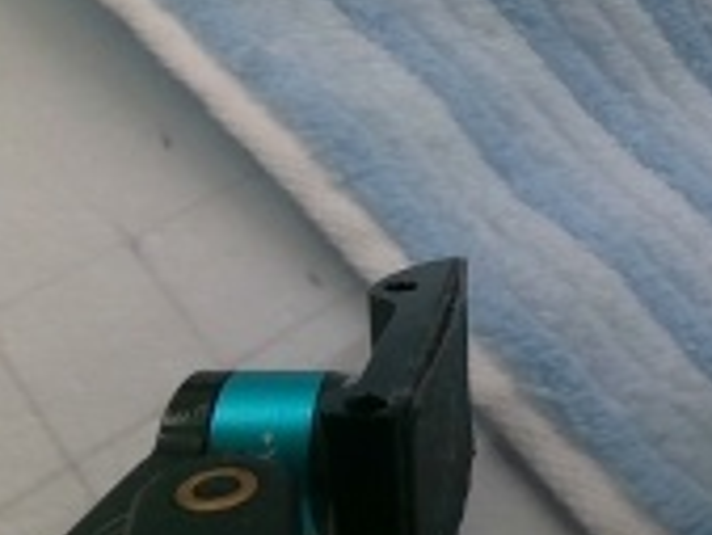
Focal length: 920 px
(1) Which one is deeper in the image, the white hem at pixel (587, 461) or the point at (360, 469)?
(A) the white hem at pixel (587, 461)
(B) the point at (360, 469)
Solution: A
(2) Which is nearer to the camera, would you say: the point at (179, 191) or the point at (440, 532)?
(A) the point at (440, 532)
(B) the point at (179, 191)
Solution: A
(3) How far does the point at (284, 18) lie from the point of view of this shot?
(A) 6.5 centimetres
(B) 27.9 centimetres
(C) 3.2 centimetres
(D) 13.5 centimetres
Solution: D
